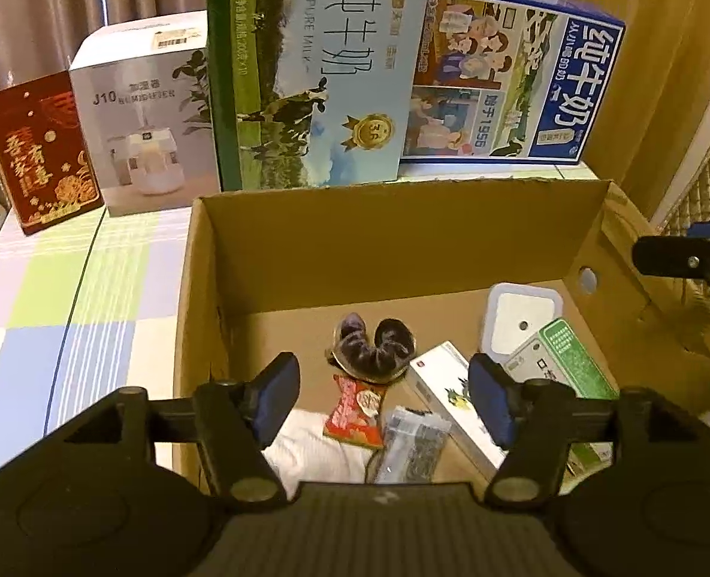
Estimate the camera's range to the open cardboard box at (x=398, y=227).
It's about 332 millimeters away.

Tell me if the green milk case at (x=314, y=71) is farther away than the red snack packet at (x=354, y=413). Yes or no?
yes

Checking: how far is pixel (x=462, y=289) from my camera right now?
410 millimeters.

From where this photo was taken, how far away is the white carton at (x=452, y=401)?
Depth: 312 millimeters.

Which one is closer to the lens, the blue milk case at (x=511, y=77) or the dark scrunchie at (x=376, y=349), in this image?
It's the dark scrunchie.

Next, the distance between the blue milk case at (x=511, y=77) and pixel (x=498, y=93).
Around 26 millimeters, point to point.

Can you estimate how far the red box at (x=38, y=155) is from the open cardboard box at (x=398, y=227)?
Just about 377 millimeters.

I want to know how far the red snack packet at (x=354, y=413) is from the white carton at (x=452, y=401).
71 millimeters or so.

